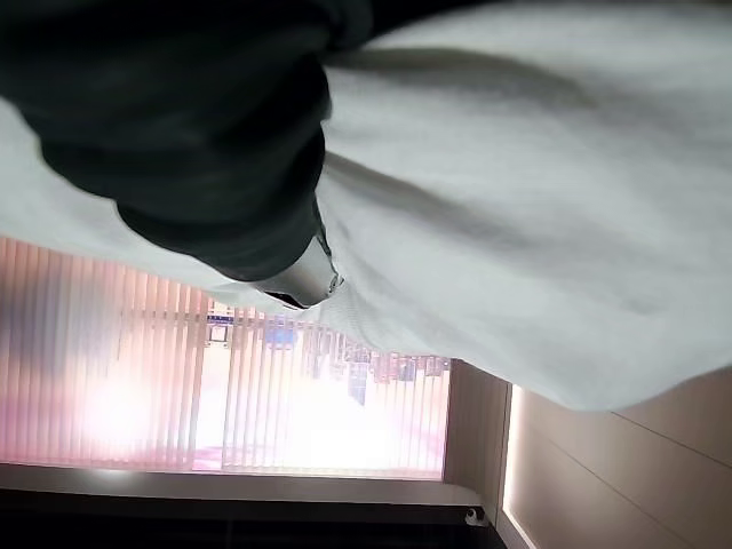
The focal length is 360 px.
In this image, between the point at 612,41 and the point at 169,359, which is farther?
the point at 169,359

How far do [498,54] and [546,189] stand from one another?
0.107 feet

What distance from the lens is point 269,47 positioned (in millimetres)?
61

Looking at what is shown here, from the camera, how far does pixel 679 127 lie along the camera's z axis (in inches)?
3.02

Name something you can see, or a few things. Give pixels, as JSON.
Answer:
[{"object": "dark cover", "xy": [195, 136]}, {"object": "draped duvet", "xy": [515, 230]}]

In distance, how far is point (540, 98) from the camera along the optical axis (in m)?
0.076

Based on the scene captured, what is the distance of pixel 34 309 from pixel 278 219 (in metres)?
2.008

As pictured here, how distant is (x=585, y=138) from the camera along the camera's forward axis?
8.0 cm

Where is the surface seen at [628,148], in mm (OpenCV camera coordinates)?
(61, -32, 79)

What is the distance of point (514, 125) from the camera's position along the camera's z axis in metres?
0.081

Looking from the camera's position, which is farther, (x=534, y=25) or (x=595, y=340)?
(x=595, y=340)

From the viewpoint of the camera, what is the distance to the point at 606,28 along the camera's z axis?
86 mm

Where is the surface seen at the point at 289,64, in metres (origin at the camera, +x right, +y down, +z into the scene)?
(-0.011, -0.042, 0.067)

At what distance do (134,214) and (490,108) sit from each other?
0.087 m

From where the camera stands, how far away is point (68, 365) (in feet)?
5.381

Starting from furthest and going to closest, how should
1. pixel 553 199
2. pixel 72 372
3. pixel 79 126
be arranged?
pixel 72 372 → pixel 553 199 → pixel 79 126

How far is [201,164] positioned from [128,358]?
1.897m

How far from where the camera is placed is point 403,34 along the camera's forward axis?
0.075 m
